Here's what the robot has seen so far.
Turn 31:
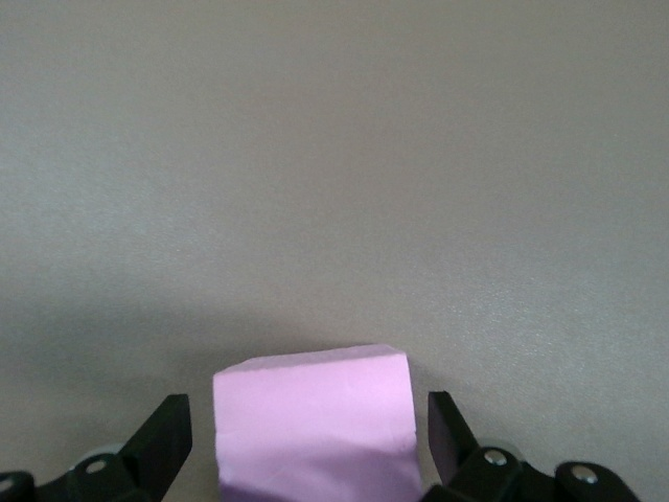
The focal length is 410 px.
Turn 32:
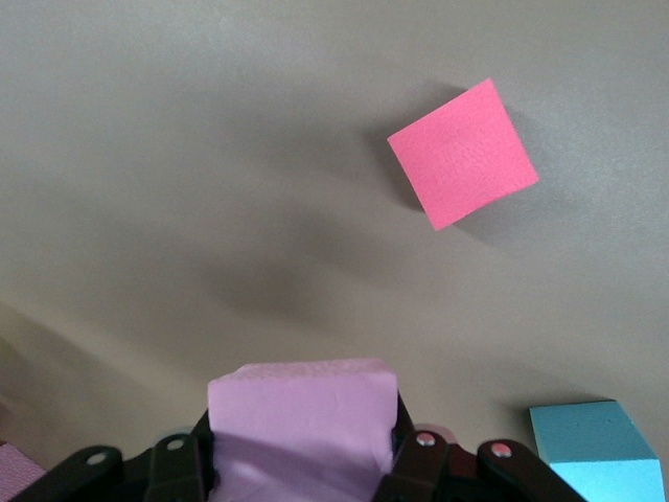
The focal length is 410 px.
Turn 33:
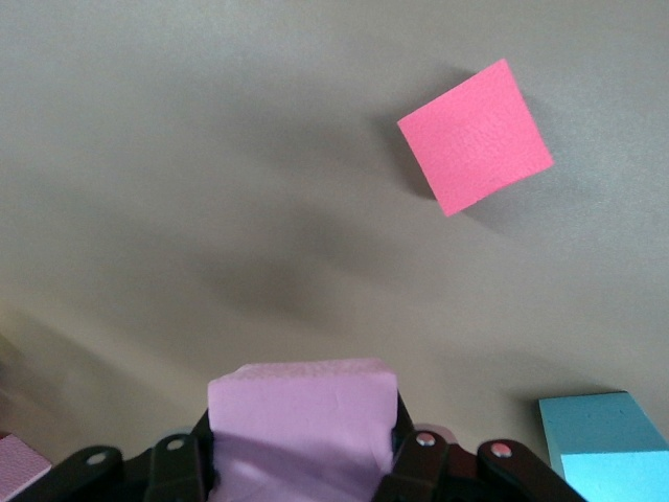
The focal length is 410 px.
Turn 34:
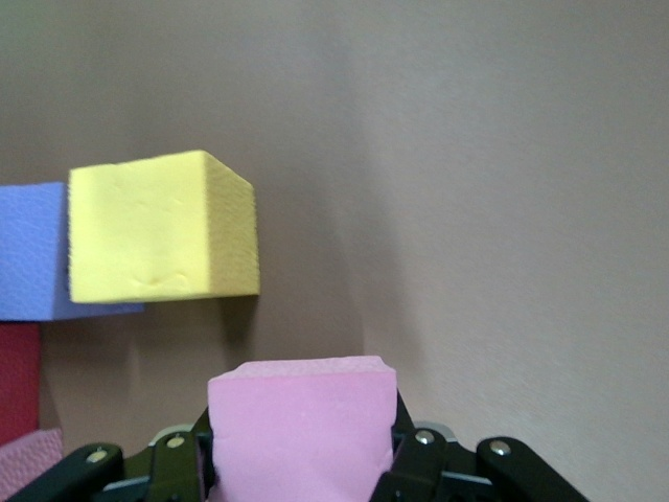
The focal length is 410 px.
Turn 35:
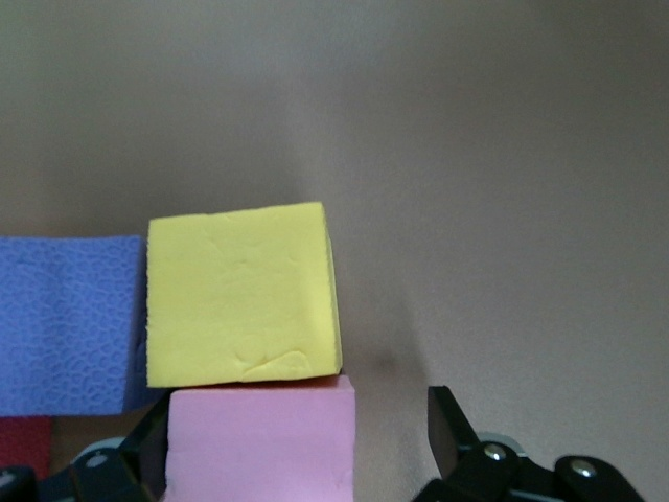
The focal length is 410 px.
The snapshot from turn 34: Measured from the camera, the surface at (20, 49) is 262 mm away.
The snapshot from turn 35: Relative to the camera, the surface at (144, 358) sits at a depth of 141 mm.
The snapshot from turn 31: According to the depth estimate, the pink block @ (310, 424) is 120 mm from the camera.
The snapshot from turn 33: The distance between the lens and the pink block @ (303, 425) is 123 mm.
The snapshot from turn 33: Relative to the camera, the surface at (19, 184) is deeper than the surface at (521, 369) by 74 mm.
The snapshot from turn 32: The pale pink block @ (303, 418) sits 121 mm from the camera.
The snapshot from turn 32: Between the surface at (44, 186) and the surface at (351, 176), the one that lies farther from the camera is the surface at (44, 186).
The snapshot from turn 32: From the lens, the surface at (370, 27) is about 265 mm away.
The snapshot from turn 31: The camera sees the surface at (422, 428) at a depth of 176 mm.
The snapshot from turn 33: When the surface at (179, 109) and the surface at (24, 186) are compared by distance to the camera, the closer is the surface at (179, 109).
